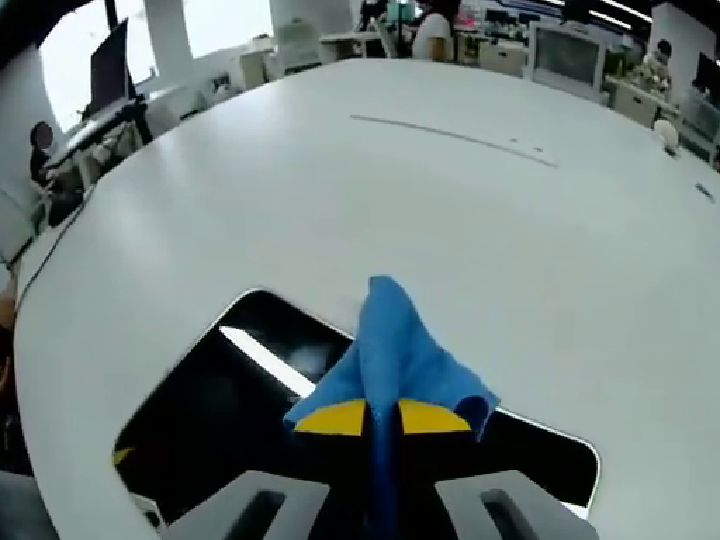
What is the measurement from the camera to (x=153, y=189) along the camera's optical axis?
1.067 ft

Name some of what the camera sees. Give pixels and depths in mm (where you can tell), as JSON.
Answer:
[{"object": "blue cleaning cloth", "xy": [394, 353], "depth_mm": 114}, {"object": "white table", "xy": [363, 206], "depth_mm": 240}, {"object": "dark rectangular mirror", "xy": [229, 402]}]

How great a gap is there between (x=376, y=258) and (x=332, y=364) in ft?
0.27

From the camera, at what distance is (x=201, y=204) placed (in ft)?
0.90

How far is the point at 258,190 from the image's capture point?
0.28 m

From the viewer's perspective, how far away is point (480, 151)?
300 millimetres

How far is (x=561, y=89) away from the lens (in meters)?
1.14

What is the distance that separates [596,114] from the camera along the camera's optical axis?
18.31 inches

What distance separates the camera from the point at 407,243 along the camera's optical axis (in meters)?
0.20

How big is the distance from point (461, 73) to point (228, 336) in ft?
2.70

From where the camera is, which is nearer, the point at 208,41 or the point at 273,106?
the point at 273,106

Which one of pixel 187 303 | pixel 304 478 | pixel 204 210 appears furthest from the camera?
pixel 204 210

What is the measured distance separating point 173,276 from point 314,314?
131 millimetres

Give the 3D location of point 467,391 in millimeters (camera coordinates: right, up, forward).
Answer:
(44, -50, 110)

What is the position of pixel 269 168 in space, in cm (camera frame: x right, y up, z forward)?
(-10.1, 11.3, 30.6)

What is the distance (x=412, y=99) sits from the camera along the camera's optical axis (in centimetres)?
45.2

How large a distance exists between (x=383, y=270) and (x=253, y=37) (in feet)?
14.54

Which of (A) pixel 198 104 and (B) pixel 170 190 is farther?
(A) pixel 198 104
